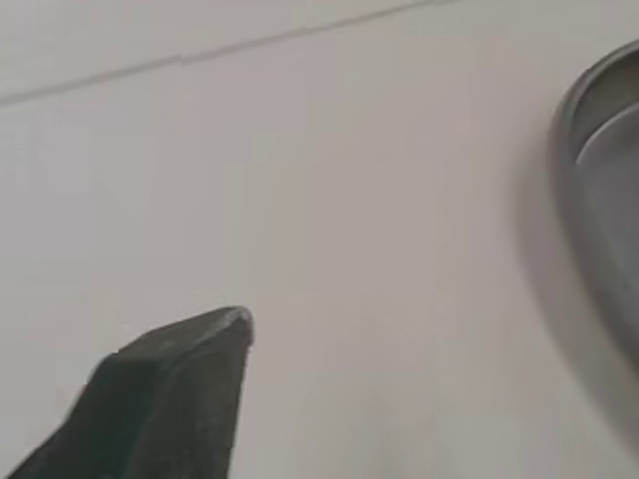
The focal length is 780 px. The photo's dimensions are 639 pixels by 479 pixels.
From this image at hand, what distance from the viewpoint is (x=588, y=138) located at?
23.5 centimetres

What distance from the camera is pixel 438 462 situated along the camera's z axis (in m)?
0.181

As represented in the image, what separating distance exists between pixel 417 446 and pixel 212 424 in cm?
10.8

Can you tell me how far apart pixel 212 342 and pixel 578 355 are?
135mm

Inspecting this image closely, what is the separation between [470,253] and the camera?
0.739 ft

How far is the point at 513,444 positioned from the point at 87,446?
5.28 inches

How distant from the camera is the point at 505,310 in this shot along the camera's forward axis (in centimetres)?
20.9

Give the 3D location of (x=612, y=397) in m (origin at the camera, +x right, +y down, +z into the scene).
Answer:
(0.073, 0.040, 0.184)

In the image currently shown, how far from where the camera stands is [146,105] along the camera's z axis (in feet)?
1.007

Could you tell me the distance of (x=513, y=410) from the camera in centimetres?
18.6

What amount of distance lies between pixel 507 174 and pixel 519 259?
0.037m

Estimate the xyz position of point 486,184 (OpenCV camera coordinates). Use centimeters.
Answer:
(5.3, -1.8, 24.5)

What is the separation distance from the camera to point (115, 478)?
0.064 m

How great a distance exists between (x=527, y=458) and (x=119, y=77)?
0.226m

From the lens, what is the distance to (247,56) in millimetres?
320

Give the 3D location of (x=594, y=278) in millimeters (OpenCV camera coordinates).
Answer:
(67, 10, 183)

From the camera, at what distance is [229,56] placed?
1.056ft
